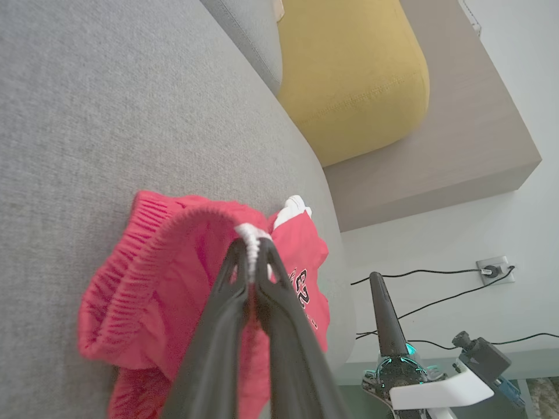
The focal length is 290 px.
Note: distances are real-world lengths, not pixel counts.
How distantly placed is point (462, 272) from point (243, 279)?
1.150 meters

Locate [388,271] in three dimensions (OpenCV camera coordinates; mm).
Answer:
(412, 236, 1112)

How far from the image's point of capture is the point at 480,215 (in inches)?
41.60

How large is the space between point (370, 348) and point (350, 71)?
3.024ft

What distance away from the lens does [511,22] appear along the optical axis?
1.193 m

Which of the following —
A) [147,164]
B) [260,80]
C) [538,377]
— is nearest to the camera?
[147,164]

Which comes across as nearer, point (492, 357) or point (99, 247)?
point (99, 247)

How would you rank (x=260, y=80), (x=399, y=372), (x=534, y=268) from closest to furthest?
(x=399, y=372) < (x=260, y=80) < (x=534, y=268)

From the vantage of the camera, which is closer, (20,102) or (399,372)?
(20,102)

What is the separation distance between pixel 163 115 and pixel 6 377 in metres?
0.160

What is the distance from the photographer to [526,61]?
1.133 metres

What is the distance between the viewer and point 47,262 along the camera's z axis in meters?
0.103

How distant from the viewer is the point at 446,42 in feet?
3.301

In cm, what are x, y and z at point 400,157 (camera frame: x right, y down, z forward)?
(39.1, -16.7, 96.8)

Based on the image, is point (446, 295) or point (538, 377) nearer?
point (538, 377)

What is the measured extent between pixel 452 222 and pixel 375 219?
0.264m

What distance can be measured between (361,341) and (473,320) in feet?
1.208

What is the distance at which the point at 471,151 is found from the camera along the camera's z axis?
2.924 feet

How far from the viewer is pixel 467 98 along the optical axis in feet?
3.055

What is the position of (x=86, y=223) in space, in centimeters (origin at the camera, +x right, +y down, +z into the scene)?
(-8.8, 0.6, 12.1)

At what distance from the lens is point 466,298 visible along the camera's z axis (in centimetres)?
100.0

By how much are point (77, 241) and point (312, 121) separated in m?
0.754

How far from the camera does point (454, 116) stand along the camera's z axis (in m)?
0.935
